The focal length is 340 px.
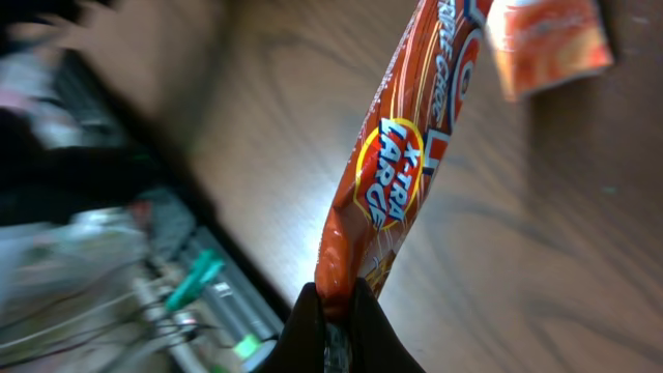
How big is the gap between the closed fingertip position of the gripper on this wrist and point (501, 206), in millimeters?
190

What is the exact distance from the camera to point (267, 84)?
313 millimetres

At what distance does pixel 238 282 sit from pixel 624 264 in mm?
297

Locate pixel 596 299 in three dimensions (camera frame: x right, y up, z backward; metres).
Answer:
(0.176, -0.075, -0.218)

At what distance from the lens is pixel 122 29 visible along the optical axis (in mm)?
390

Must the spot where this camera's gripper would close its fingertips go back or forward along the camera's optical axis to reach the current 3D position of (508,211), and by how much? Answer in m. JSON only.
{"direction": "forward", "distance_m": 0.142}

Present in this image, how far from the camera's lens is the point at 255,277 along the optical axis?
1.097 ft

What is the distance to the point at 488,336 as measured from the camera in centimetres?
24.7

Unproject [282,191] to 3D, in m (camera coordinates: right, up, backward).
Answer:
(-0.043, -0.006, -0.314)

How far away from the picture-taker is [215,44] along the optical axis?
335 mm

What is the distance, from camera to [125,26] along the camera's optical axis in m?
0.388

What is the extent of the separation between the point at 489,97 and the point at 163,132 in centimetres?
32.9

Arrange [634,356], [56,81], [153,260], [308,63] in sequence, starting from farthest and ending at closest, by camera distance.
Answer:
[56,81] > [153,260] > [308,63] > [634,356]

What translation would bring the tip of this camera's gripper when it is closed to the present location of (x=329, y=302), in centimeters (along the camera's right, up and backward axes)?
(0.1, 0.6, 1.3)

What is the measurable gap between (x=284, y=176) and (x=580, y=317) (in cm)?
24.7

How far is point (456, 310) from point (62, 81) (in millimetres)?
505

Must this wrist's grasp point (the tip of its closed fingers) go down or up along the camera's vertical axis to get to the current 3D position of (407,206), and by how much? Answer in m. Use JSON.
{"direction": "up", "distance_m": 0.028}

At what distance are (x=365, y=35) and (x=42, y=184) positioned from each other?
0.271 m

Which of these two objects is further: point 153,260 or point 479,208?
point 153,260

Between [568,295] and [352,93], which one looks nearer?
[568,295]

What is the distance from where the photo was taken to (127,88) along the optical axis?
1.293ft

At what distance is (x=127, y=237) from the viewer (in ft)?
1.144

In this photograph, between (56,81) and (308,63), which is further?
(56,81)

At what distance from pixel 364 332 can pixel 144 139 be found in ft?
1.290

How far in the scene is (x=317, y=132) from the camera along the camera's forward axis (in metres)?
0.295

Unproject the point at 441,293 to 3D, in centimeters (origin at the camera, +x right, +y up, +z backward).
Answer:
(8.8, -8.4, -26.0)

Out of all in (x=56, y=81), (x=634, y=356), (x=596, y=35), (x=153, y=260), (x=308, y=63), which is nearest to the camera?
(x=596, y=35)
